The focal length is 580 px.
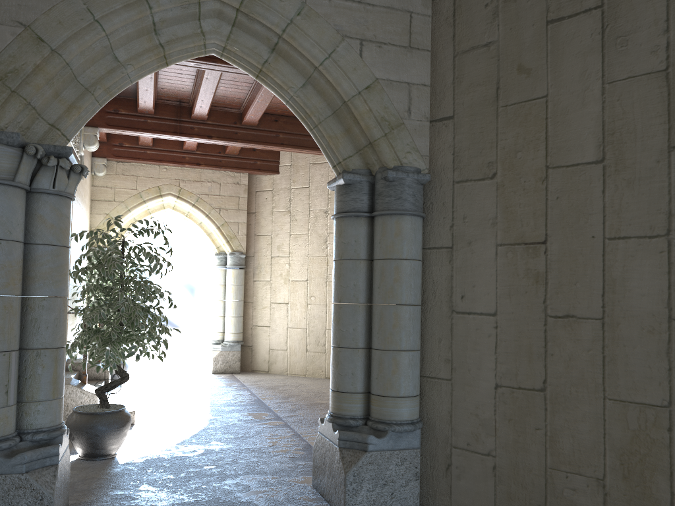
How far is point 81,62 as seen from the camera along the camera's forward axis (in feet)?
8.57

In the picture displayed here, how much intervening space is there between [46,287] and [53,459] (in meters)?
0.75

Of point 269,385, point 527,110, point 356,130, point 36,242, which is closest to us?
point 36,242

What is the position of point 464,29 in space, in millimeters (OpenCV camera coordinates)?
(657, -1299, 3023)

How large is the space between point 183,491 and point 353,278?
4.95ft

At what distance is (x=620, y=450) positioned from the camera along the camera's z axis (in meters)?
2.41

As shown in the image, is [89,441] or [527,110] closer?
[527,110]

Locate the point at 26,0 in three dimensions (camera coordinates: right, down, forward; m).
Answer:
(-1.32, -1.19, 2.48)

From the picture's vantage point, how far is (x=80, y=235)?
381cm

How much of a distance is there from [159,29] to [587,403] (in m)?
2.60

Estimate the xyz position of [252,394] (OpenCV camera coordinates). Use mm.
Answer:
(-960, 1294, 6616)

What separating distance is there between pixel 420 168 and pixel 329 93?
0.61 meters

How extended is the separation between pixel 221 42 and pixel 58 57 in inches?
30.3

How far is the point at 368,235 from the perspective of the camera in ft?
10.1

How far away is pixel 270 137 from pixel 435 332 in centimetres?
468

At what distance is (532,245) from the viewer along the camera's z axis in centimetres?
272

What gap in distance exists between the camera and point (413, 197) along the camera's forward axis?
2.99m

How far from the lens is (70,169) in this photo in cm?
271

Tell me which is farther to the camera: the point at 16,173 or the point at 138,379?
the point at 138,379

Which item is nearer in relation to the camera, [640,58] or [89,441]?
[640,58]

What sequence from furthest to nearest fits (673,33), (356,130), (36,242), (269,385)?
(269,385)
(356,130)
(36,242)
(673,33)

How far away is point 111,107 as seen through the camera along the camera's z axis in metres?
6.51

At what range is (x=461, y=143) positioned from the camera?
118 inches
